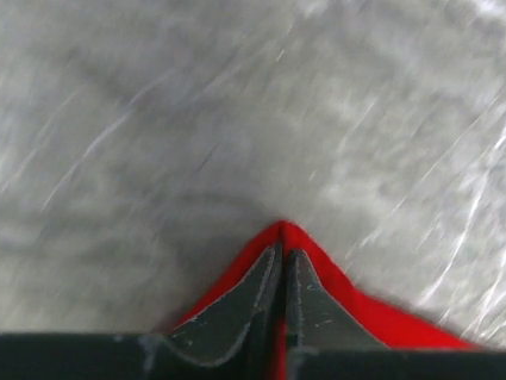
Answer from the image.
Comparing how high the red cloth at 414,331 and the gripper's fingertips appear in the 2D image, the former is lower.
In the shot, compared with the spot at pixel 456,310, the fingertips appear higher.
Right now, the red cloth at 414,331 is 8.3 centimeters from the gripper tips.
